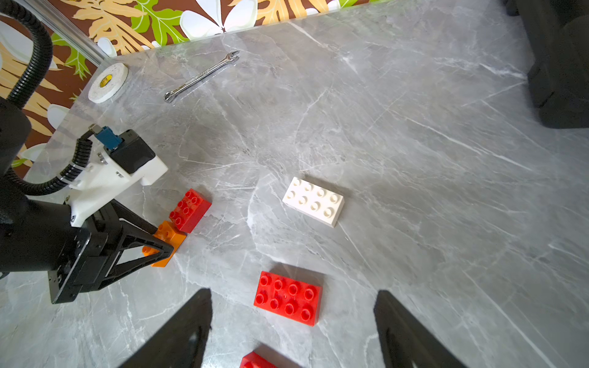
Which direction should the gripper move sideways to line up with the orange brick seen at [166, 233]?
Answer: Left.
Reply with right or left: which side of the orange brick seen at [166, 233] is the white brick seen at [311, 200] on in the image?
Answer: Right.
